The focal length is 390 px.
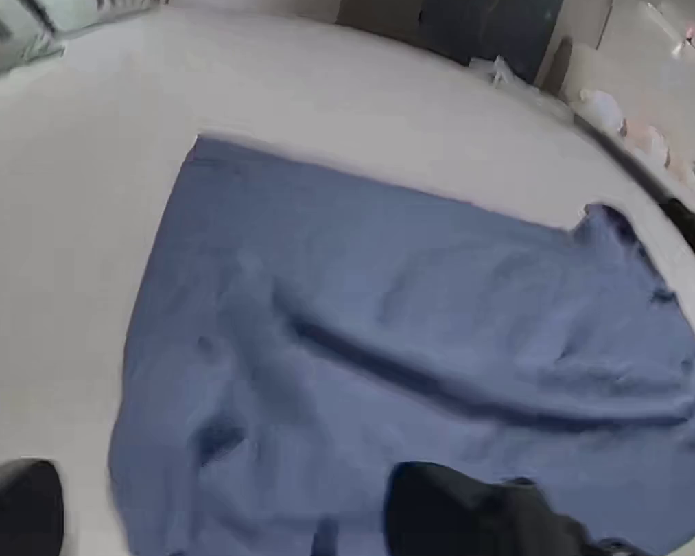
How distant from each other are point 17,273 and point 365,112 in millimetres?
482

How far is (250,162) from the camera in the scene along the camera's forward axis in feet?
1.044

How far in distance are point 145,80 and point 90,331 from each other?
414 mm

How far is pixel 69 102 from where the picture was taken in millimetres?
333

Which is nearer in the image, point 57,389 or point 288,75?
point 57,389

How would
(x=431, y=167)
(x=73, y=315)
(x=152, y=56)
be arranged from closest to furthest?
1. (x=73, y=315)
2. (x=431, y=167)
3. (x=152, y=56)

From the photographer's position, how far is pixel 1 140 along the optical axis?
0.813ft

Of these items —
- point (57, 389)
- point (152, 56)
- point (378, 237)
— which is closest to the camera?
point (57, 389)

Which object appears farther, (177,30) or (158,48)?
(177,30)

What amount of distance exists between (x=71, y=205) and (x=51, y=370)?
0.136 metres

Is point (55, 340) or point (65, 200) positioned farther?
point (65, 200)

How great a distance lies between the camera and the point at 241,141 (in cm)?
35.1

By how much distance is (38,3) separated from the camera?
0.475 m

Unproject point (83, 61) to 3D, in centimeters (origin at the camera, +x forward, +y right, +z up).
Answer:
(45.0, -38.4, 35.4)

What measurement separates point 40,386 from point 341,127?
1.368 feet

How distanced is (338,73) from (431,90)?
9.84 inches

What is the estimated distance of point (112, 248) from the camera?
20.8cm

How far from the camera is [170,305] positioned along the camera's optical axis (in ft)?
0.624

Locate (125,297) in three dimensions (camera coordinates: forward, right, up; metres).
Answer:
(0.187, -0.120, -0.010)

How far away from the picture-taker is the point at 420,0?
5.313 ft

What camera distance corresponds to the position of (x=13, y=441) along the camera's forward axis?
113mm

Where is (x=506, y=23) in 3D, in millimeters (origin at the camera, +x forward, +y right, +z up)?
(2408, 1303, 1812)

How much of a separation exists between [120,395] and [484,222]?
332 millimetres
